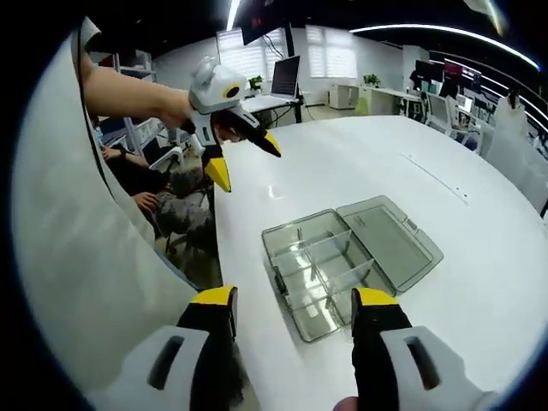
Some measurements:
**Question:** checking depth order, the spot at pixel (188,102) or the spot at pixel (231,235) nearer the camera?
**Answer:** spot at pixel (188,102)

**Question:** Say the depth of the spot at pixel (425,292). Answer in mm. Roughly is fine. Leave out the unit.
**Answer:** 186

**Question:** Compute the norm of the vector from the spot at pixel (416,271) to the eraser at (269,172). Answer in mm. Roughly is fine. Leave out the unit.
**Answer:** Not found.

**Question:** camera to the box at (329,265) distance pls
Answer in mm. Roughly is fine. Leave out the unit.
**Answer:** 251

